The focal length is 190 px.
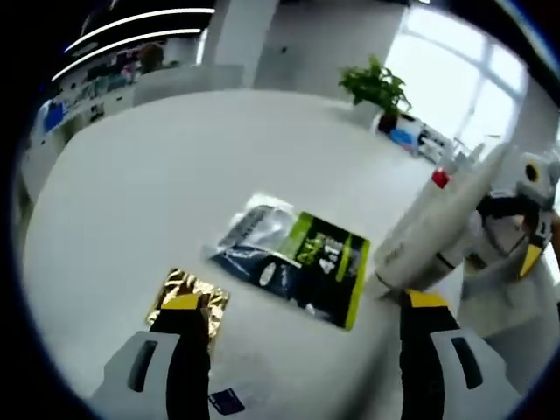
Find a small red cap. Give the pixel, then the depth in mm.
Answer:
(441, 178), 128 mm

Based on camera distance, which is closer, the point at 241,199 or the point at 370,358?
the point at 370,358

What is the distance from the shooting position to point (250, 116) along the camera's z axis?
1.551 feet

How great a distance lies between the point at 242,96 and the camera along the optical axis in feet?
2.234

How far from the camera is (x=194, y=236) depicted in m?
0.172

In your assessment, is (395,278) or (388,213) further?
(388,213)

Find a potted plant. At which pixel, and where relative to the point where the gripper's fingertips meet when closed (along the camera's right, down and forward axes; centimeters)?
(377, 86), offset (37.5, -66.3, 54.1)

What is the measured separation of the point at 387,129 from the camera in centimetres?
81.3

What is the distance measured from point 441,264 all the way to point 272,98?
89.8cm

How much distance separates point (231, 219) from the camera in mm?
201

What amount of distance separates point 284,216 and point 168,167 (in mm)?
208

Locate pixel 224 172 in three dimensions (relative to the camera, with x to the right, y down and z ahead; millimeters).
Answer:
(-111, -64, 258)

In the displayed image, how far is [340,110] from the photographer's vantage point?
93.1 centimetres

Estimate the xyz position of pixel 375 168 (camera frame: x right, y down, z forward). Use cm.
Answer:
(18.6, -11.4, 41.4)

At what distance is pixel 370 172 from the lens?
385mm

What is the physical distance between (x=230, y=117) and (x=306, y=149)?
24.7 centimetres

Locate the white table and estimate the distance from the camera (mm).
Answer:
(174,175), 227 mm

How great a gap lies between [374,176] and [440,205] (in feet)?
0.979

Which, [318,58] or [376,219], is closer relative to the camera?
[376,219]

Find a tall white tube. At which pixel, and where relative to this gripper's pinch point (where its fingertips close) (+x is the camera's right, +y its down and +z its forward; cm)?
(442, 226), offset (9.7, -4.3, -2.8)

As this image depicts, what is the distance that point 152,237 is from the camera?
0.153 metres
